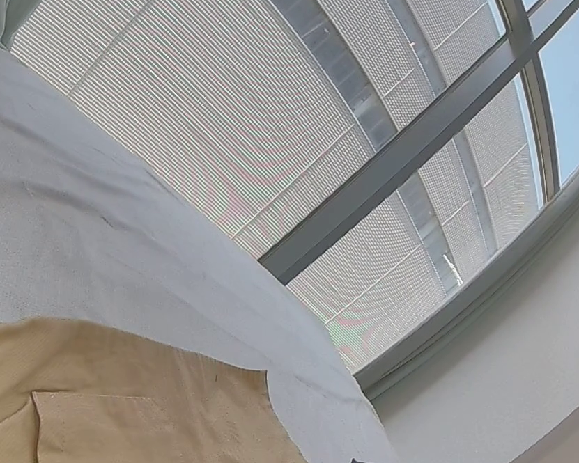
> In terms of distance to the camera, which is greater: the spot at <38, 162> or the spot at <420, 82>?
The spot at <420, 82>
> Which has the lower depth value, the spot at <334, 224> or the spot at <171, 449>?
The spot at <171, 449>
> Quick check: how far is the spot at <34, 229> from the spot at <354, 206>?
About 1.35 meters
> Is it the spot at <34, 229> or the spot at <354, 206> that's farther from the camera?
The spot at <354, 206>
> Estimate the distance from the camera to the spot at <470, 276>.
About 2.16 meters
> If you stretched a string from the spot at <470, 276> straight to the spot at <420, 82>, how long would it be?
About 1.17 meters
